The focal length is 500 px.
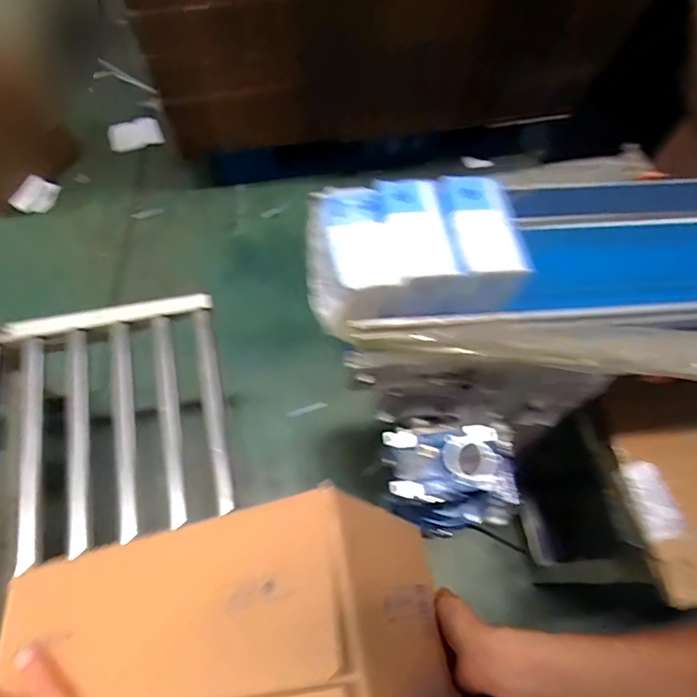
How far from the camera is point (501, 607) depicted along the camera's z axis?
1.065 m

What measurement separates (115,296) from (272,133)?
2.276 ft

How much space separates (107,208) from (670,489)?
5.598ft

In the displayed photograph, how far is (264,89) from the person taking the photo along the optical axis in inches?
53.20

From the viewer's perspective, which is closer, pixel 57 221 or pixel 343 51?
pixel 343 51

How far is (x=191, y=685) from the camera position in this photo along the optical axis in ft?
1.105

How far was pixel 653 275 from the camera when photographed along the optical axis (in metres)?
0.741

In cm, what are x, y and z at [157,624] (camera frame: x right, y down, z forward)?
(-14.3, 20.5, 36.9)

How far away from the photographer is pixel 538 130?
168.1 cm

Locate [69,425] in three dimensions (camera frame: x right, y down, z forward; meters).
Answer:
(-0.466, 0.127, 0.820)

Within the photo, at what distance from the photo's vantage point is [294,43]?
4.126 ft

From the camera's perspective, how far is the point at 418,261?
1.600ft

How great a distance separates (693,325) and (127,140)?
5.484 ft

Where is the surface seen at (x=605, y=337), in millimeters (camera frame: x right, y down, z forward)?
(256, -11, 511)

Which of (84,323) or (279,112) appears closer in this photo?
(84,323)

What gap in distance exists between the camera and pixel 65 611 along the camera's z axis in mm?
399

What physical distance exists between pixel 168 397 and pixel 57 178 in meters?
1.106

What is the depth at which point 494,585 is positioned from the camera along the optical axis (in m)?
1.084

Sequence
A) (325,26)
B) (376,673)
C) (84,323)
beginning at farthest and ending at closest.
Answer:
(325,26), (84,323), (376,673)

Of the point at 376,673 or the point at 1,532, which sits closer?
the point at 376,673

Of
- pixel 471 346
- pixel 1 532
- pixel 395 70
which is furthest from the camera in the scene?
pixel 395 70

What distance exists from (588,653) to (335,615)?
0.236 m

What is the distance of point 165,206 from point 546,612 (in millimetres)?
1490
